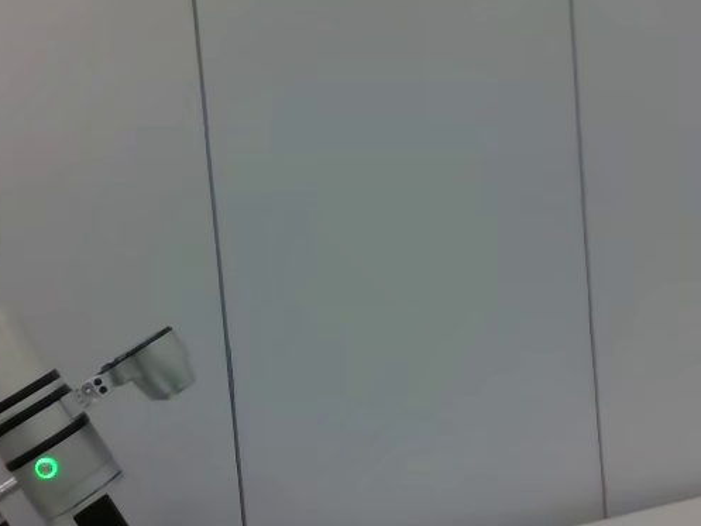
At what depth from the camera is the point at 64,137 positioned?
76.0 cm

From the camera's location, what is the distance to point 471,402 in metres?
0.880

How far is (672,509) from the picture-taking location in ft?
2.962

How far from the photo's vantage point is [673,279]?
3.090 feet

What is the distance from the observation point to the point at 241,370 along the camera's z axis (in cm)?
81.0

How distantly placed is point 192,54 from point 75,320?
266mm

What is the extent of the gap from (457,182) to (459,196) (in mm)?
14

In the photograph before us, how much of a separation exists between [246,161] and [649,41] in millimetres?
450

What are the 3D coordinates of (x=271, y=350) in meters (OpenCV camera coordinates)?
(-0.076, 0.084, 0.818)

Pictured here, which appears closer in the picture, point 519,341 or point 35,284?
point 35,284

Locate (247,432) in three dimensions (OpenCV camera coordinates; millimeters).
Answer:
(-99, 163, 813)

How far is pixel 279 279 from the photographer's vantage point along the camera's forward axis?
32.22 inches

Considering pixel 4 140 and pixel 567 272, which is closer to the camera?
pixel 4 140

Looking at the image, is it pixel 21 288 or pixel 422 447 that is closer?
pixel 21 288

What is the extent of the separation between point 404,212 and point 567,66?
0.759 feet

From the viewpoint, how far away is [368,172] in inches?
33.10

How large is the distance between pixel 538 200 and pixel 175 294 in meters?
0.383

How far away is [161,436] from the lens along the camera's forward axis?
0.791 meters

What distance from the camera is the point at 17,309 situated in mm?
754

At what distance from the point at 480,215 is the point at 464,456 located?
0.249 metres

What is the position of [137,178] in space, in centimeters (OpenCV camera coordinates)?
(-19.4, -7.7, 77.9)
